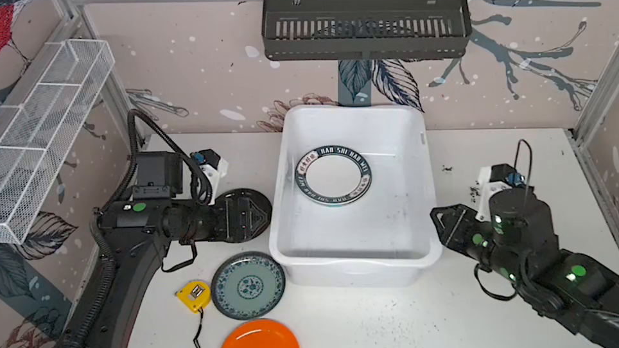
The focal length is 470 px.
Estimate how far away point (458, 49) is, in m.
0.93
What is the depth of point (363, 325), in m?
0.91
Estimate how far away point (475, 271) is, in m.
0.67
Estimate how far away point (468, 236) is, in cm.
66.9
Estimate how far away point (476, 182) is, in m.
1.14
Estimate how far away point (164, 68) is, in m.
1.12
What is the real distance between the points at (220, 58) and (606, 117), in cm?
96.8
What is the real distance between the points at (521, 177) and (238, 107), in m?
0.78
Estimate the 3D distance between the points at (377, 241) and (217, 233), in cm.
40.9
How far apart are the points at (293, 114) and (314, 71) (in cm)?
12.8
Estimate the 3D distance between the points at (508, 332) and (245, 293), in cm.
52.0
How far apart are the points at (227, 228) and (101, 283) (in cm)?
24.3
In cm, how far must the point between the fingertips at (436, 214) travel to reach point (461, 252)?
10.4
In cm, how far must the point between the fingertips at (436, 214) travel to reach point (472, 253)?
11.0
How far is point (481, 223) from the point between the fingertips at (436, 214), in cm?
11.1
